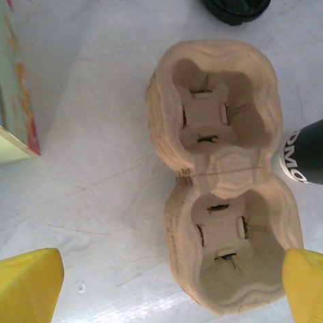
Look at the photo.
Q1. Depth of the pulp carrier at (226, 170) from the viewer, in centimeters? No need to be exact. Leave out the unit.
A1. 21

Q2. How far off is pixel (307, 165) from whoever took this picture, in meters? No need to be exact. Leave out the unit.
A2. 0.27

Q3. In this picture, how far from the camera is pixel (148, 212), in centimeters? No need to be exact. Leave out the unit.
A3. 27

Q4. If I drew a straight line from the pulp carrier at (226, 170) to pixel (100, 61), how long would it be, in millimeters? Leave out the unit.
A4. 173

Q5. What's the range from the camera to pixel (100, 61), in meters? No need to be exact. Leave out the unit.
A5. 0.28

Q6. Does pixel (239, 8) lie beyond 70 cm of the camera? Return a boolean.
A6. False

